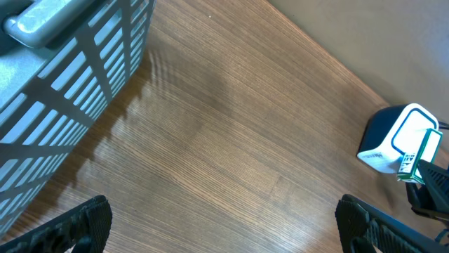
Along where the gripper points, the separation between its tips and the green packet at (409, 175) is 0.230 metres.
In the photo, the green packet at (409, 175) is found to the right of the gripper.
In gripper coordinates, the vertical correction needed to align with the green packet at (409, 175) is 0.164 metres down.
